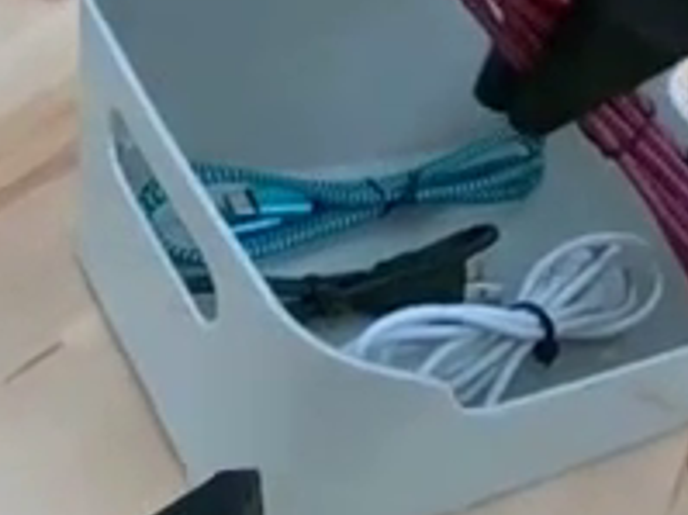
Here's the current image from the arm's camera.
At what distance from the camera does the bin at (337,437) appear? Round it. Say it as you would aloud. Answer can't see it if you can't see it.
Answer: Twenty-two centimetres.
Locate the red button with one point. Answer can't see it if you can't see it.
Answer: can't see it
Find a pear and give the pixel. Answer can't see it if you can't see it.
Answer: can't see it
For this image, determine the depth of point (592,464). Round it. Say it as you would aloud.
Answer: Thirty-one centimetres.
